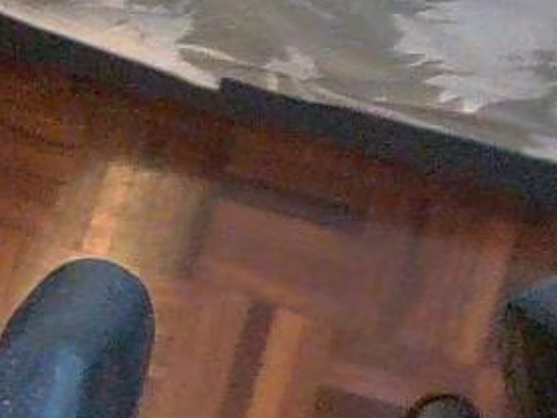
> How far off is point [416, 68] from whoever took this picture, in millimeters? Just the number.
441
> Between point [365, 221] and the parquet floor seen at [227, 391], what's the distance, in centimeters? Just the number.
18.8
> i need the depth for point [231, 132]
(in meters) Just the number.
0.702
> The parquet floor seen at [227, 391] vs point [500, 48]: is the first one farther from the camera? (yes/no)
Yes
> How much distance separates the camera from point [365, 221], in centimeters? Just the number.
69.4
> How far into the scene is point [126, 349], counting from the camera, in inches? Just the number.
3.4
